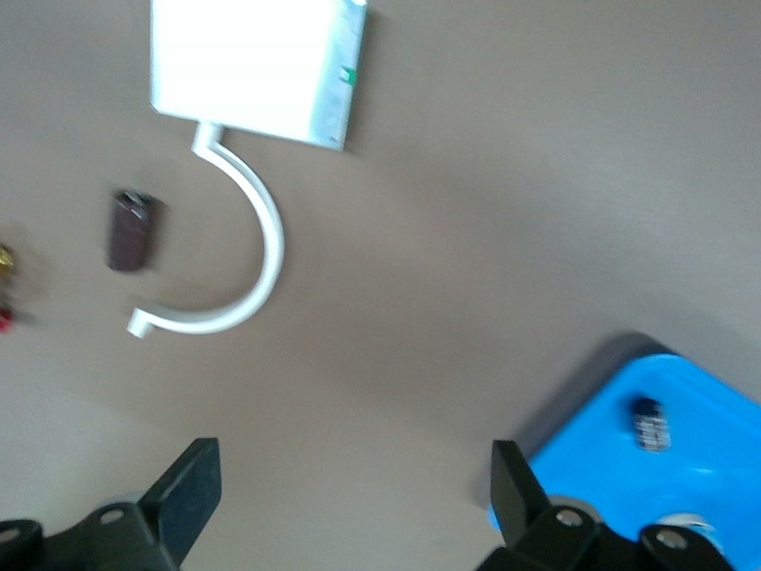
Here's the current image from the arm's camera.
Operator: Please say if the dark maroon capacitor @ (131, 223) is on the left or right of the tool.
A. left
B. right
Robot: A. left
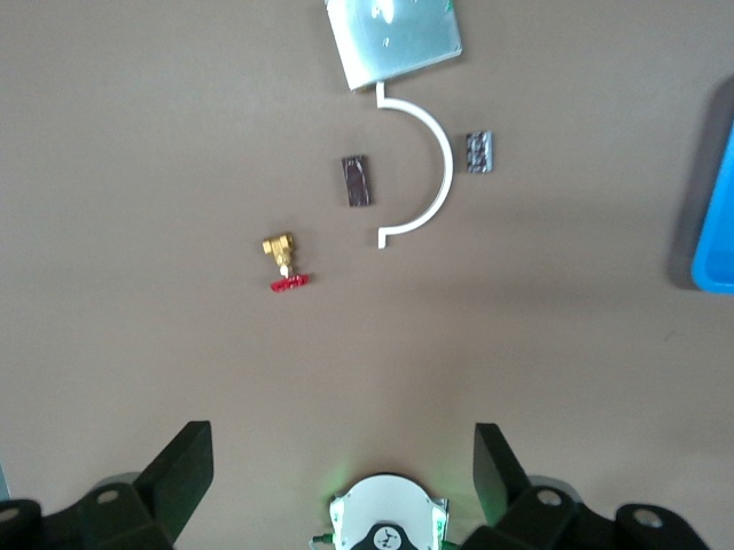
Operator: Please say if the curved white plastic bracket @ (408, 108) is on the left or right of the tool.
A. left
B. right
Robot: B. right
